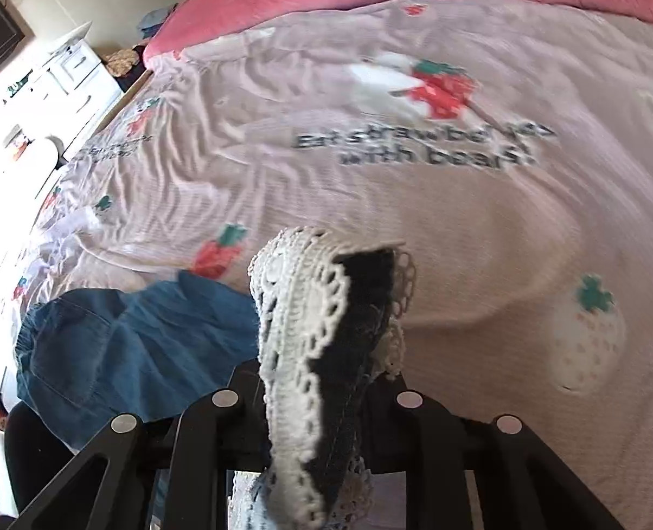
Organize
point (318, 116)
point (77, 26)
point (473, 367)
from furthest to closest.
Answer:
1. point (77, 26)
2. point (318, 116)
3. point (473, 367)

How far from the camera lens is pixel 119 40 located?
1.57 meters

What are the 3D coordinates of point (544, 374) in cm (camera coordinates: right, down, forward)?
(12.1, 6.1, 14.9)

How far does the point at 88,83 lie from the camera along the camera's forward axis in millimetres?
1186

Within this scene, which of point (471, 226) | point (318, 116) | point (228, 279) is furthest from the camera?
point (318, 116)

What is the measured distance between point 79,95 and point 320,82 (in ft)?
5.19

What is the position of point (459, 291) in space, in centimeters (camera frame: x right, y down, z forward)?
(8.4, 1.7, 19.8)

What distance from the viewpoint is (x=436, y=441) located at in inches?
2.43

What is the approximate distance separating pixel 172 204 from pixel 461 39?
0.42 m

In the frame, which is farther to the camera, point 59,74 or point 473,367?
point 59,74

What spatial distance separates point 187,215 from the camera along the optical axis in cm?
34.7

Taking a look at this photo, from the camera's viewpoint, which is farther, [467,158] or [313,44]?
[313,44]

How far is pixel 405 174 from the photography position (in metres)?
0.26

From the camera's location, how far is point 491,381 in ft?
0.53

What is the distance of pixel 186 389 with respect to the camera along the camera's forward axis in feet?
0.69

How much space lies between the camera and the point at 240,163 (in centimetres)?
35.3

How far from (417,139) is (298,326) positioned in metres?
0.26

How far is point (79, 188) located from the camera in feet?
1.73

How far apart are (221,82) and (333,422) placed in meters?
0.59

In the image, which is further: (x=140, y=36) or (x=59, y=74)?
(x=140, y=36)

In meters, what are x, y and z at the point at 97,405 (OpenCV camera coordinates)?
(-0.218, 0.138, 0.244)

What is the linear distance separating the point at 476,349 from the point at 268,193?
23.0 centimetres

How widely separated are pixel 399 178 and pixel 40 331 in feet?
1.33
